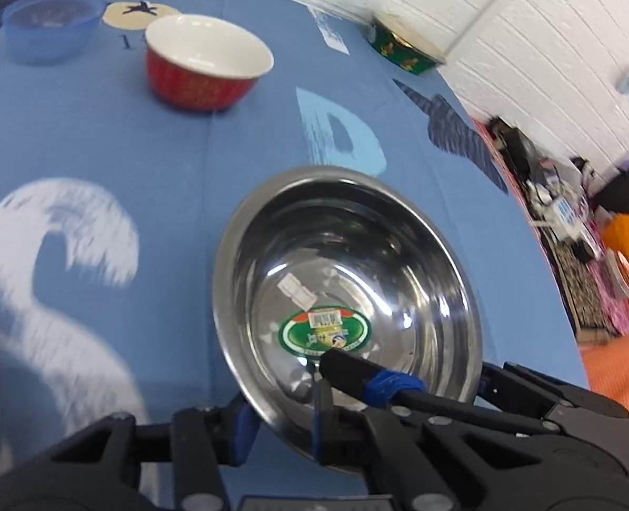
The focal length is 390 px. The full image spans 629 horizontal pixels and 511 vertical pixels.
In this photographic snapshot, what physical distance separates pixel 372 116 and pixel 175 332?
1.155 feet

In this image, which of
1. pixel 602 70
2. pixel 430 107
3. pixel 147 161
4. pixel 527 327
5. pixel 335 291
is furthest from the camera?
pixel 602 70

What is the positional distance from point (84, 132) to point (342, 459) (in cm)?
26.8

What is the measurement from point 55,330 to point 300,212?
0.451 feet

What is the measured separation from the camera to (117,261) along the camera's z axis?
0.659 feet

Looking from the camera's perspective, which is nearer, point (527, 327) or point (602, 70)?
point (527, 327)

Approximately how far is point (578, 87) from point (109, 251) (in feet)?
3.753

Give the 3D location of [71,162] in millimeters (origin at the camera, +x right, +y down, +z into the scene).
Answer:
(-161, -66, 220)

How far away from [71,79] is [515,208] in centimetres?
56.1

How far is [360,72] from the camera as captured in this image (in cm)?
51.4

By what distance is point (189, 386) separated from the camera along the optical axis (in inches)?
7.21

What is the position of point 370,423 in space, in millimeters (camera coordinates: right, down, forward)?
(14, 42, 90)

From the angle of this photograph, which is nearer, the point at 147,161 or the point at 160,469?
the point at 160,469

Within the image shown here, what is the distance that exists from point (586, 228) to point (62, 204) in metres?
1.118

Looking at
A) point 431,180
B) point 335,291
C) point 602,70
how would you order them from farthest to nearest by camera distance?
point 602,70, point 431,180, point 335,291

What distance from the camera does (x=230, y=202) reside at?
264 mm

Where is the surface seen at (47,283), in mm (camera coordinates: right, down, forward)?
(-142, 11, 173)

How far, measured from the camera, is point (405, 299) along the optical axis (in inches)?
8.30

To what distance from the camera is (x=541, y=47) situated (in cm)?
72.8

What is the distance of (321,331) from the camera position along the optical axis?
7.53 inches

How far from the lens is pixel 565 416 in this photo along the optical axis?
134mm

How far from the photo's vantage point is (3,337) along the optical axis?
146 mm
